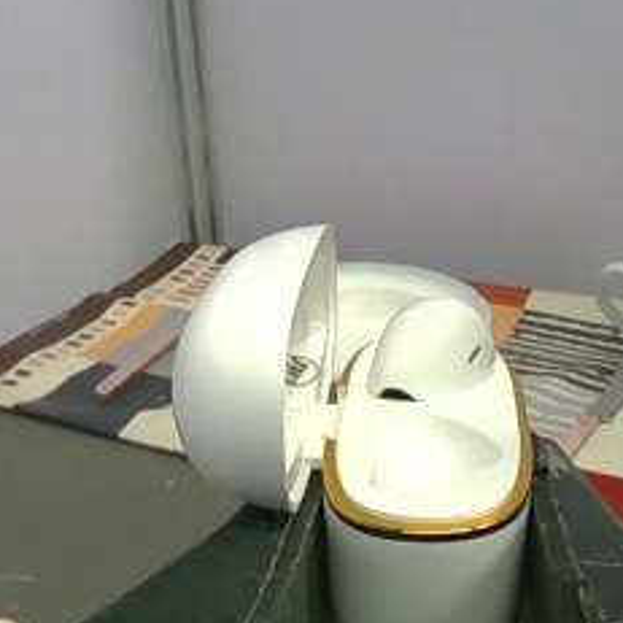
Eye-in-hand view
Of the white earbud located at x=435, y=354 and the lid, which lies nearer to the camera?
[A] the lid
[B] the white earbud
[A]
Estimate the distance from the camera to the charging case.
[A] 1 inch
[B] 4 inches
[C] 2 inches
[B]
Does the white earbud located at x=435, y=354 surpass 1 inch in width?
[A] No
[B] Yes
[A]
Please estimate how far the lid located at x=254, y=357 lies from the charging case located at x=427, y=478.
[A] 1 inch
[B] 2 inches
[A]
